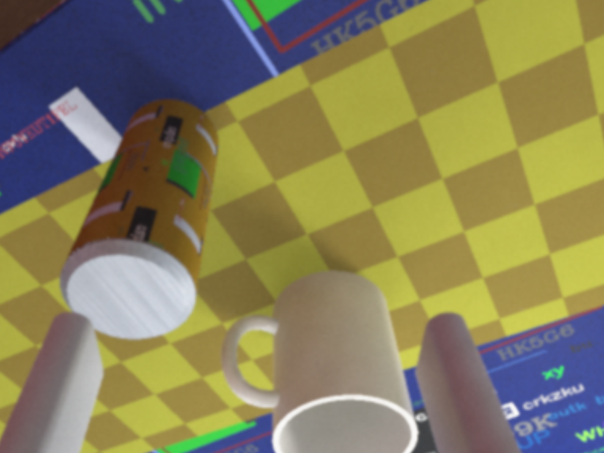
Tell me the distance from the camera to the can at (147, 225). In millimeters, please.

212 millimeters from the camera.

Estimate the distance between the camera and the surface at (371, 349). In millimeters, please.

339 millimeters.

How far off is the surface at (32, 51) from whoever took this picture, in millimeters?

The camera is 288 millimeters from the surface at (32, 51).

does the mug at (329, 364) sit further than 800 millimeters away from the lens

Nope

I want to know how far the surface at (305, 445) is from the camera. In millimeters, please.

I'd say 366 millimeters.

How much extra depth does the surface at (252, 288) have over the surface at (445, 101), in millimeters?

About 79 millimeters further away.

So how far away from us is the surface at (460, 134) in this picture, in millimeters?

Roughly 331 millimeters.

